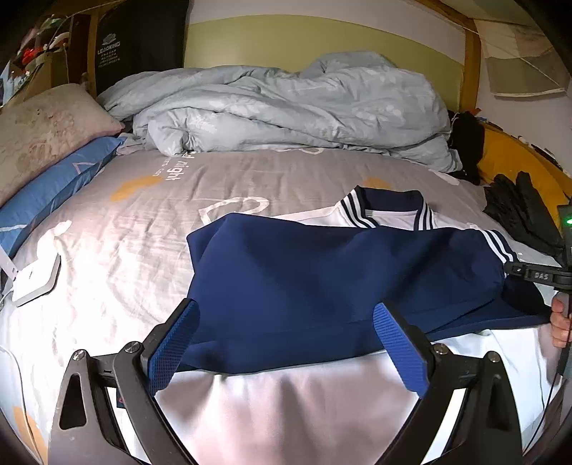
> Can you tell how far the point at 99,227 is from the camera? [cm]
29.7
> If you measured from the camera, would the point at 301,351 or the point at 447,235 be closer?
point at 301,351
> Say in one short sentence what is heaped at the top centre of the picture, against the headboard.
It is a crumpled grey blanket.
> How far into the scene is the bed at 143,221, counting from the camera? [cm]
32.0
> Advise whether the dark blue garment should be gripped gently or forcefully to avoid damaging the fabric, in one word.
Gently
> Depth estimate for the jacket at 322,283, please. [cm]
22.0
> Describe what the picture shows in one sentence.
A navy garment with white-striped trim lies spread out on a bed with a crumpled grey blanket and pillows behind it, while black gripper jaws with blue pads reach in from the bottom and another gripper holds the garment at the right.
